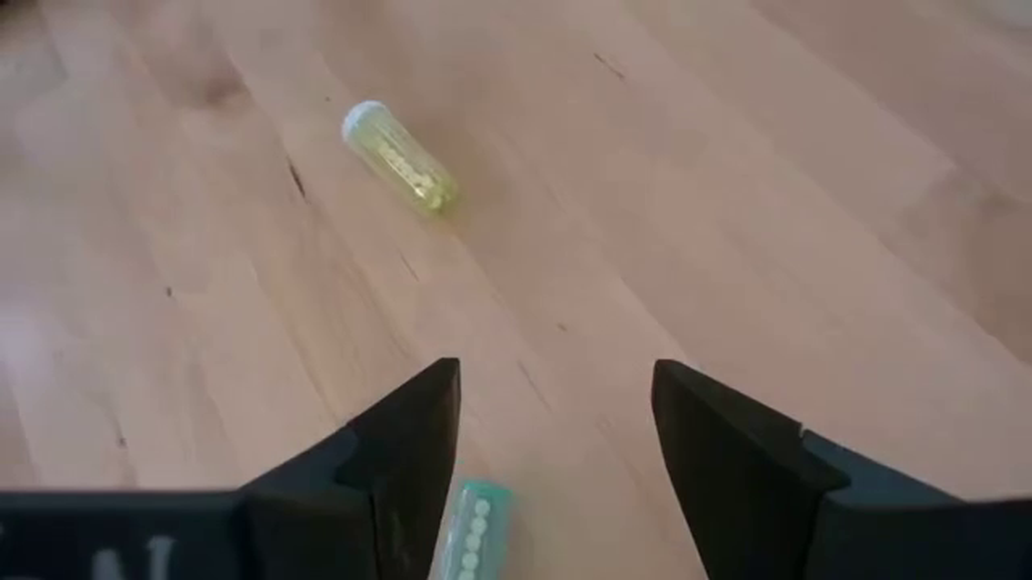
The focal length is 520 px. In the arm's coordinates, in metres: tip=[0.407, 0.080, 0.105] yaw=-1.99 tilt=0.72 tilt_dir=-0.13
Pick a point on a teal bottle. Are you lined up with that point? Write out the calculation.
Teal bottle: at (470, 532)
Where the gripper would land if lowered vertically: (612, 422)
Offset right in the image ≈ -0.054 m
Offset up in the image ≈ -0.041 m
Image right, in the arm's axes = (cos(yaw), sin(yaw)) = (cos(-1.99), sin(-1.99)) = (-0.407, -0.913)
Image up, in the arm's axes = (-sin(yaw), cos(yaw)) = (0.913, -0.407)
Move = offset right · image right + offset up · image up = -0.054 · (-0.407, -0.913) + (-0.041) · (0.913, -0.407) = (-0.015, 0.066) m
New position = tip + move = (0.407, 0.080) + (-0.015, 0.066) = (0.392, 0.146) m
Length of the move = √((-0.015)² + 0.066²) = 0.068 m
Lined up (within 0.02 m)? 0.068 ≥ 0.02, so no
